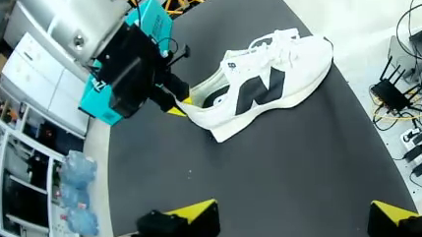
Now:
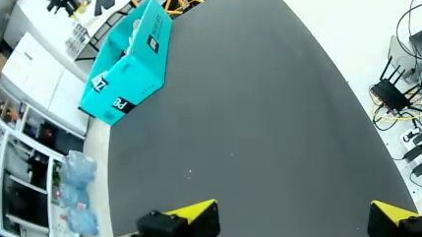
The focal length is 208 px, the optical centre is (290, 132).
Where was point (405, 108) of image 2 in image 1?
[405, 108]
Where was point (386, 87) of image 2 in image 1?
[386, 87]
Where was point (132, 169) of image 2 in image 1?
[132, 170]
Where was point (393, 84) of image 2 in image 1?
[393, 84]
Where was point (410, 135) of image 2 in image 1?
[410, 135]
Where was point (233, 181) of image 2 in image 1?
[233, 181]
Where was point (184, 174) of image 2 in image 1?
[184, 174]
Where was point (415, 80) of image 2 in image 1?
[415, 80]
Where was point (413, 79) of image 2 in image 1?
[413, 79]
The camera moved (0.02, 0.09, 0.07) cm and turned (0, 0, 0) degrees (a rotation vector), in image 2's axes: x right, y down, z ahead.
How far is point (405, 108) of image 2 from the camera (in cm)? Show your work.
Same point in image 1: (405, 108)
Lens distortion: too large to triangulate
Depth by eye ~ 96.4 cm
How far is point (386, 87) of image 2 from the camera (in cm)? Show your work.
Same point in image 1: (386, 87)
Lens distortion: too large to triangulate
Depth by eye ~ 102.2 cm
